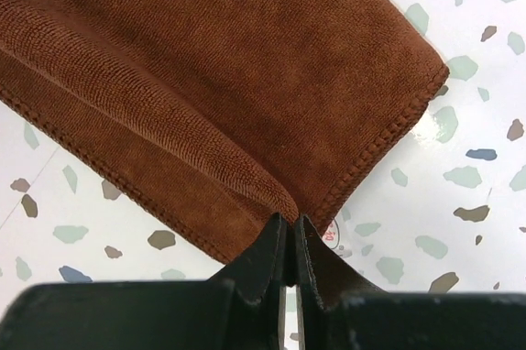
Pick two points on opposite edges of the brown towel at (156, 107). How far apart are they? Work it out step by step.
True size ≈ 19.6 cm
Endpoints: (12, 107), (424, 107)
Size in the image = 424 - 12 = 412 px
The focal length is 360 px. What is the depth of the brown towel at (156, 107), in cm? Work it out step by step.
Depth = focal length · true size / size in the image = 360 · 19.6 / 412 = 17.1 cm
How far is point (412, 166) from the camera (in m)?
0.19
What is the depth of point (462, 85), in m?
0.18
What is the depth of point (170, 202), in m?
0.19
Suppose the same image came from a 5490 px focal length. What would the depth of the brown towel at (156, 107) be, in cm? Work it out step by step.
Depth = focal length · true size / size in the image = 5490 · 19.6 / 412 = 261.2 cm
